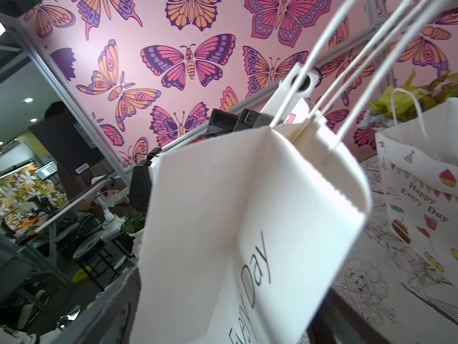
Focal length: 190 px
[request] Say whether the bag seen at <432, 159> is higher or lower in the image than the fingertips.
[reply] Higher.
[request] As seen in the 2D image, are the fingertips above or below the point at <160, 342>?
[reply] Above.
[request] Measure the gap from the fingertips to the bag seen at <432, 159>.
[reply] 38cm.
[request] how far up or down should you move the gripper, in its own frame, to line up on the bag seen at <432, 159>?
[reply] Down by 3cm.
